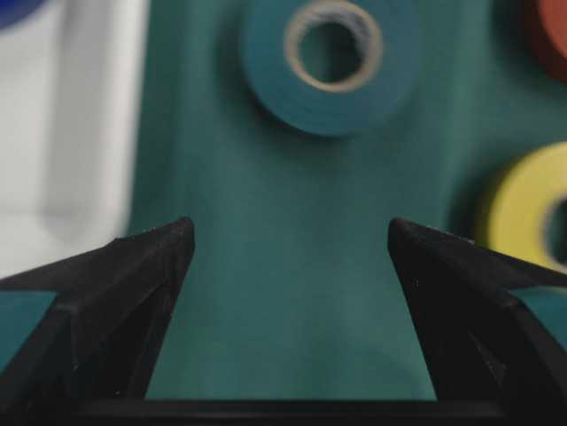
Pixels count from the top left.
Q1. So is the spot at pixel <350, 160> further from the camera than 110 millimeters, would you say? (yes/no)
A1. yes

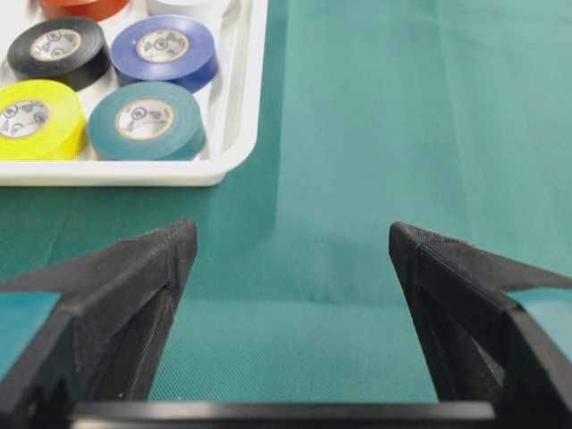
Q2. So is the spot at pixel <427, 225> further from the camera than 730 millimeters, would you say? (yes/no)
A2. no

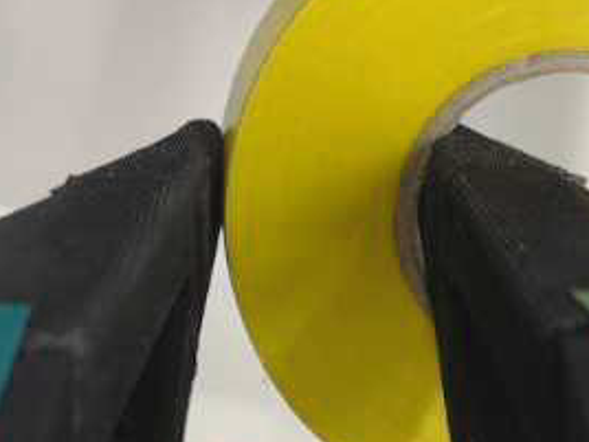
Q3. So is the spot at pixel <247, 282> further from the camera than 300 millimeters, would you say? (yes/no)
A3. no

